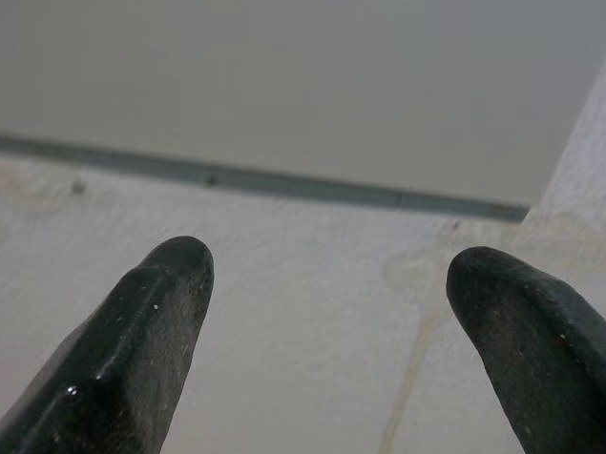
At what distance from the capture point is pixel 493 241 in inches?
7.60

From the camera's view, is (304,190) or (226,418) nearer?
(304,190)

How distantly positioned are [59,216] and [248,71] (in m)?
0.10

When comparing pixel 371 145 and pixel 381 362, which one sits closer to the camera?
pixel 371 145

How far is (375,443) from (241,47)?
24.6 cm

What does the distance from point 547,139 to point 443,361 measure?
134 millimetres

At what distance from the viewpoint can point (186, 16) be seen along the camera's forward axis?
13.5cm

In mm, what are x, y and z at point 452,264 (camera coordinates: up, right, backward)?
(-10, 38, -99)

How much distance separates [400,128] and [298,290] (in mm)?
91

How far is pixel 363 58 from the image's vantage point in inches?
5.77

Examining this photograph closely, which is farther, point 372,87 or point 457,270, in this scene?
point 372,87

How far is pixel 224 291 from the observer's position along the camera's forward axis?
0.19 meters

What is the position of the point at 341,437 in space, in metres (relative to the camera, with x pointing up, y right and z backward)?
(-0.135, 0.025, -0.247)

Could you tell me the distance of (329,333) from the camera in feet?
0.69

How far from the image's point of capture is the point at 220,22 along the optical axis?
0.14 metres

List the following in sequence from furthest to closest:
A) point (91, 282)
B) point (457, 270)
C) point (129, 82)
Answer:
point (91, 282) → point (129, 82) → point (457, 270)

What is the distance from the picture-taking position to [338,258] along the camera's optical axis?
18.9 cm

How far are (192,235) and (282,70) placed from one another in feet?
0.27

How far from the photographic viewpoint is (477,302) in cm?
8.8

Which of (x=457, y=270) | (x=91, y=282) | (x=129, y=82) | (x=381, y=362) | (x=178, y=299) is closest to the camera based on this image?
(x=178, y=299)

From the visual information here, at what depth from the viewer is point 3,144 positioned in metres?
0.15

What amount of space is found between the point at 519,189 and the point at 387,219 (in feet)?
0.21

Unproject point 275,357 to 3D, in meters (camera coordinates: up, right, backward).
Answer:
(-0.071, -0.015, -0.212)
